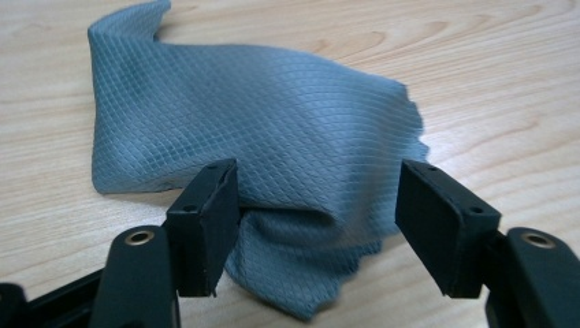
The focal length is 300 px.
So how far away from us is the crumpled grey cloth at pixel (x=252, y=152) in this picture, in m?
0.099 meters
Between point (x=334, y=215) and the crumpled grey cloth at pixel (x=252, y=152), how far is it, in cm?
3.7 centimeters
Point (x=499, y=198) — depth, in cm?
13.9 centimeters
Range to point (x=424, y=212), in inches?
3.2 inches
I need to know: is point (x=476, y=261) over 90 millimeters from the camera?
nope
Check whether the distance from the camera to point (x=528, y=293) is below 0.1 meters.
yep
